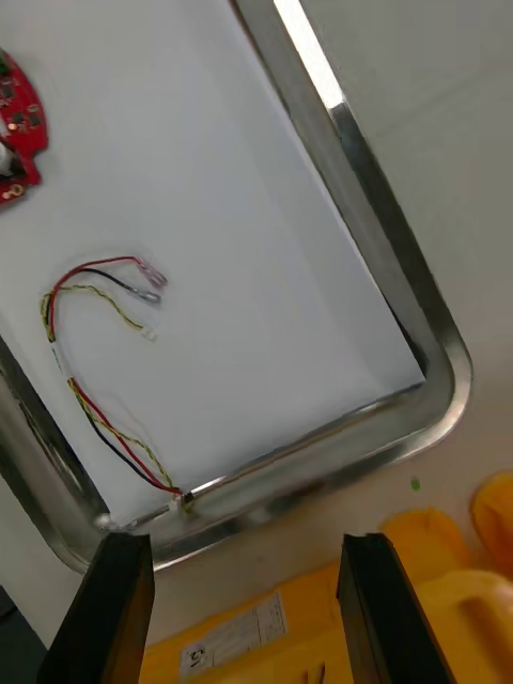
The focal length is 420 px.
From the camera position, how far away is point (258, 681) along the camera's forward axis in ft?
0.680

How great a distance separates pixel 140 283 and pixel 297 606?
20.8cm

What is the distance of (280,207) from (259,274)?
3.8 centimetres

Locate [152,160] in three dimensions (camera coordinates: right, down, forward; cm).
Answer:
(-5.2, -9.9, 23.1)

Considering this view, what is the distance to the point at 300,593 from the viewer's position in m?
0.257

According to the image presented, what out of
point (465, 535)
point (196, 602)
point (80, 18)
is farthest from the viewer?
point (196, 602)

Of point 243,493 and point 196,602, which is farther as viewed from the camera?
point 196,602

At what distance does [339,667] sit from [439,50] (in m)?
0.378

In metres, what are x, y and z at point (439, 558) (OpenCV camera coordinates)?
(0.102, 0.115, 0.221)

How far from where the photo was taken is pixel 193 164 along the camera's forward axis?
0.230m

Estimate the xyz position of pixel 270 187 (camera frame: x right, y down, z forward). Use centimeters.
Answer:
(1.3, -8.4, 23.0)

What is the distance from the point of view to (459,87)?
21.9 centimetres

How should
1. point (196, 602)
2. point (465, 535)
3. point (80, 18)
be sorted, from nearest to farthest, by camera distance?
point (80, 18) < point (465, 535) < point (196, 602)

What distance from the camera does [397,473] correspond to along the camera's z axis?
0.260m

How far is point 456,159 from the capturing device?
226 millimetres

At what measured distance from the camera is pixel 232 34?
8.60 inches

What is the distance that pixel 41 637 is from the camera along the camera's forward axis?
0.986 ft

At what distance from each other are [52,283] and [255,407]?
0.459 feet

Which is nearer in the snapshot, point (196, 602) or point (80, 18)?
point (80, 18)

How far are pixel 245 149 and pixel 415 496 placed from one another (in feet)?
0.754

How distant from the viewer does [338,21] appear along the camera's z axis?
0.216 metres

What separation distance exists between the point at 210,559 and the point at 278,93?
0.286 meters

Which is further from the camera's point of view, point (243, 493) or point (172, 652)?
point (172, 652)
